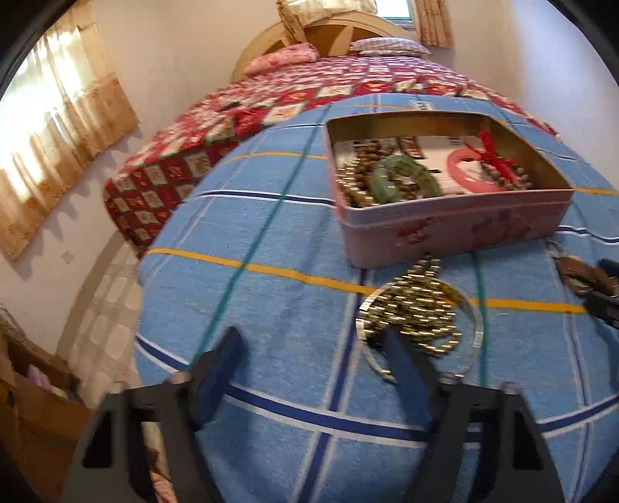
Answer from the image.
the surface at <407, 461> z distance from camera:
71 millimetres
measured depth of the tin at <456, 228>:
121 millimetres
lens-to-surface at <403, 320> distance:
116 millimetres
